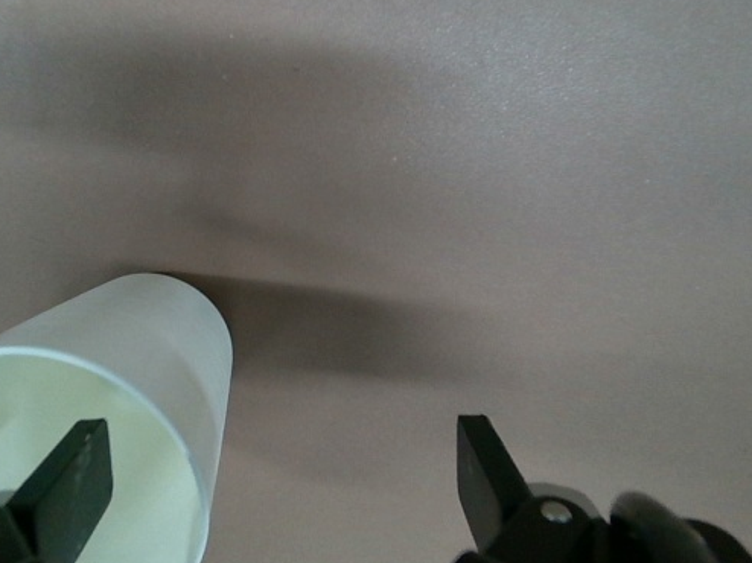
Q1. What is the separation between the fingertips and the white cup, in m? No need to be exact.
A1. 0.05 metres

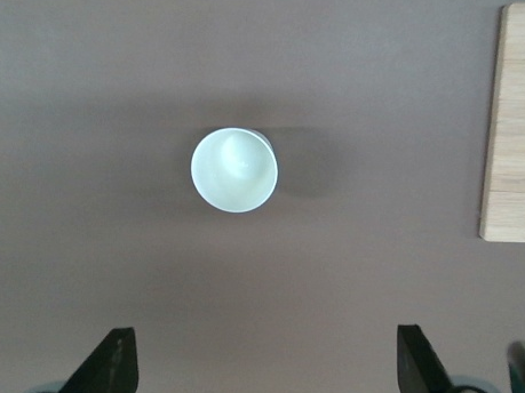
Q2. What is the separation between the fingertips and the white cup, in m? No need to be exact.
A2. 0.31 metres

